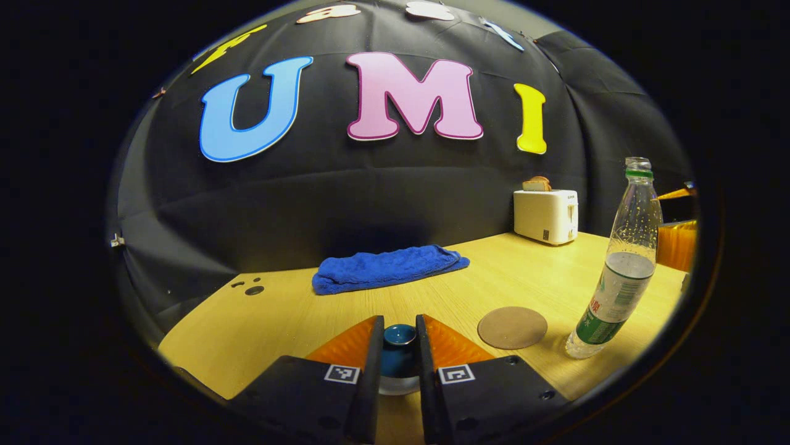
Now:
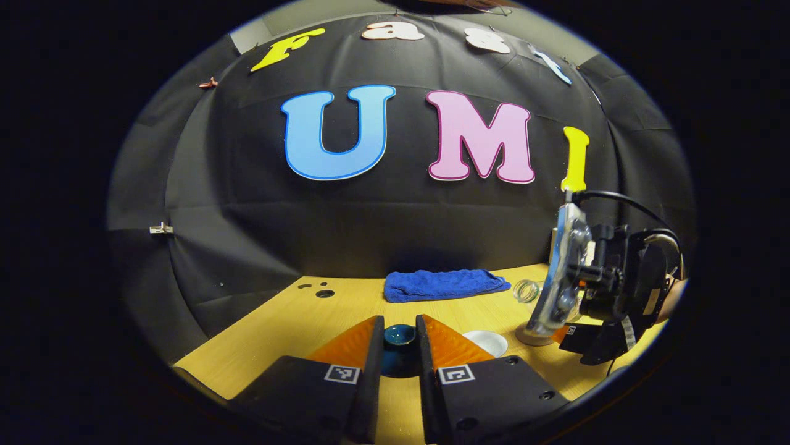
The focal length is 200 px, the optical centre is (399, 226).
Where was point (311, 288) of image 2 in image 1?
[243, 286]
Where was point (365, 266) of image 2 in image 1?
[294, 255]
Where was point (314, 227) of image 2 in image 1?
[234, 216]
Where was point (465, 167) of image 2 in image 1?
[392, 124]
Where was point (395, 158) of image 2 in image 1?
[309, 125]
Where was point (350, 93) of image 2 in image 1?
[266, 70]
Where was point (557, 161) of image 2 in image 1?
[510, 117]
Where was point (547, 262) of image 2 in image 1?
[513, 231]
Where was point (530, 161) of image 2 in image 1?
[475, 115]
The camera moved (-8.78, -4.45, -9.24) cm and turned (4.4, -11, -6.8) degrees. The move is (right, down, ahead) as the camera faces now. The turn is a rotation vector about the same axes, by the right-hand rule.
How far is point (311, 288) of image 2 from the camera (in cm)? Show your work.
In image 1: (243, 286)
Lens distortion: too large to triangulate
Estimated depth: about 53.5 cm
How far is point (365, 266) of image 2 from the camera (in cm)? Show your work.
In image 1: (294, 255)
Lens distortion: too large to triangulate
Estimated depth: about 61.6 cm
